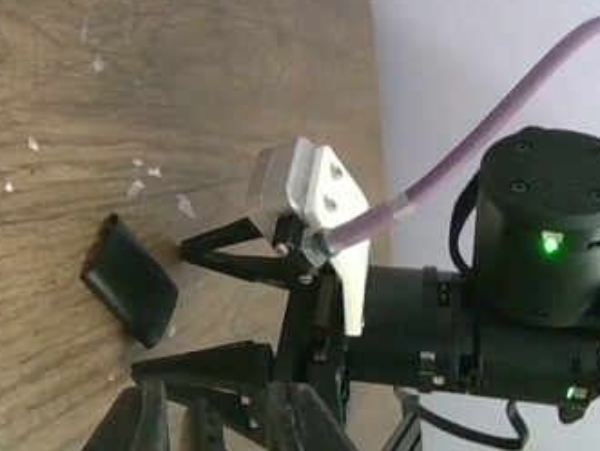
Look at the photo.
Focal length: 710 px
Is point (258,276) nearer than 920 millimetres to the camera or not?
Yes
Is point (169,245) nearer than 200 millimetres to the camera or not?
No
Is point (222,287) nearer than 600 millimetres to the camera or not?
Yes
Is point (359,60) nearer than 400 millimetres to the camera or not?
No
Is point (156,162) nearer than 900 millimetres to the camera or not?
Yes
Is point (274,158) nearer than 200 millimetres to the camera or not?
No
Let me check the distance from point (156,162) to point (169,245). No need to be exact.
47 millimetres
